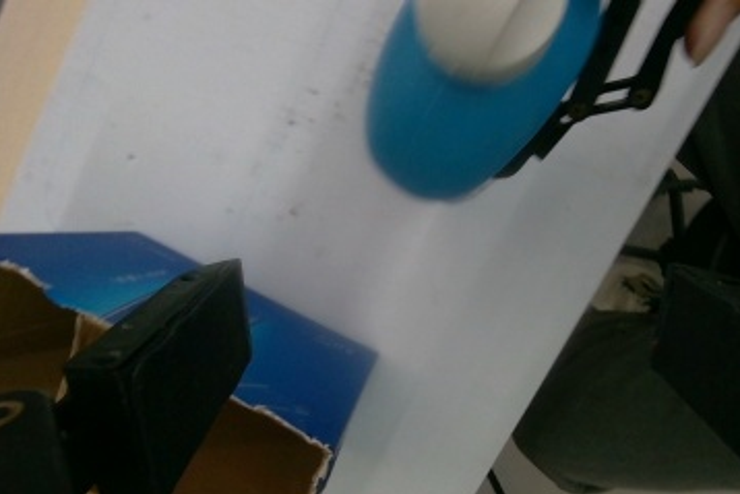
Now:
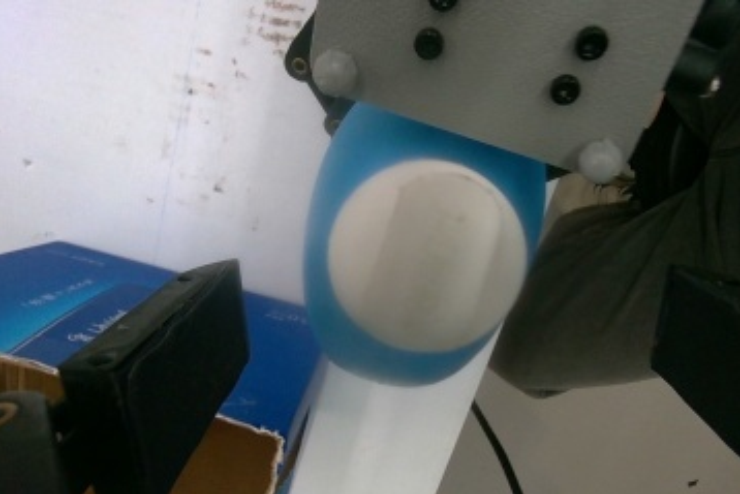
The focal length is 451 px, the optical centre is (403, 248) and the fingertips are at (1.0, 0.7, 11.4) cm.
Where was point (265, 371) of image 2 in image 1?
[316, 387]
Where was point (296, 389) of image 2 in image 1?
[344, 407]
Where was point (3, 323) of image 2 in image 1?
[95, 292]
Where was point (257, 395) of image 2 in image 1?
[310, 407]
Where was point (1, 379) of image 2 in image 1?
[83, 341]
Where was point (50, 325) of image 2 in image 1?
[132, 302]
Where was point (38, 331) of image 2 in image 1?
[123, 305]
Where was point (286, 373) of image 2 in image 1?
[335, 391]
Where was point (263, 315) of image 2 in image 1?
[310, 338]
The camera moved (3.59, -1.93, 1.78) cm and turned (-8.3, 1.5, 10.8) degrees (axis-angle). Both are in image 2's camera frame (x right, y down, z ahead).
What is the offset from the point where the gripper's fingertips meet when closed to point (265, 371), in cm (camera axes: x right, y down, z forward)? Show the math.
In image 1: (316, 387)
Lens distortion: small
Corrected for the turn = (316, 387) rotated by (8.3, -1.5, -10.8) degrees = (328, 333)
Shift in x = 328 - 265 = 63 px
Pixels from centre = 328 - 403 = -75 px
Depth = (focal length * move right - pixels from centre * move ahead) / shift = (451 * 3.59 - (-75) * 1.78) / 63 = (1619.09 - (-133.5)) / 63 = 1752.59 / 63 = 27.8 cm
Right of the camera = (x - centre x) * depth / focal length = (265 - 403) * 27.8 / 451 = -8.5 cm
Down from the camera = (y - centre y) * depth / focal length = (371 - 248) * 27.8 / 451 = 7.6 cm
Offset = (right, down, depth) - fingertips = (-8.5, 7.6, 27.8) - (1.0, 0.7, 11.4) = (-9.5, 6.9, 16.4) cm
Between the fingers? no
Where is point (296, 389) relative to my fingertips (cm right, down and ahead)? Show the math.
In image 1: (344, 407)
Lens distortion: small
Corrected for the turn = (344, 407) rotated by (8.3, -1.5, -10.8) degrees = (358, 346)
Shift in x = 358 - 296 = 62 px
Pixels from centre = 358 - 403 = -45 px
Depth = (focal length * move right - pixels from centre * move ahead) / shift = (451 * 3.59 - (-45) * 1.78) / 62 = (1619.09 - (-80.1)) / 62 = 1699.19 / 62 = 27.4 cm
Right of the camera = (x - centre x) * depth / focal length = (296 - 403) * 27.4 / 451 = -6.5 cm
Down from the camera = (y - centre y) * depth / focal length = (389 - 248) * 27.4 / 451 = 8.6 cm
Offset = (right, down, depth) - fingertips = (-6.5, 8.6, 27.4) - (1.0, 0.7, 11.4) = (-7.5, 7.9, 16.0) cm
Between the fingers? no
